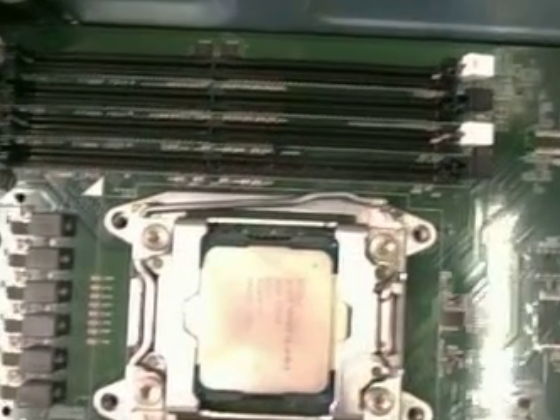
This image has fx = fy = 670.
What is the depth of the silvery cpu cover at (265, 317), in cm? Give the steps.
Actual size ≈ 8.3 cm
Edges: (130, 313), (403, 323)
Size in the image = √((403 - 130)² + (323 - 313)²) = 273 px
Depth = focal length · actual size / size in the image = 670 · 8.3 / 273 = 20.4 cm
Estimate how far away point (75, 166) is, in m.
0.209
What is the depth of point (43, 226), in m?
0.203
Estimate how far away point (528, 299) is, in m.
0.209
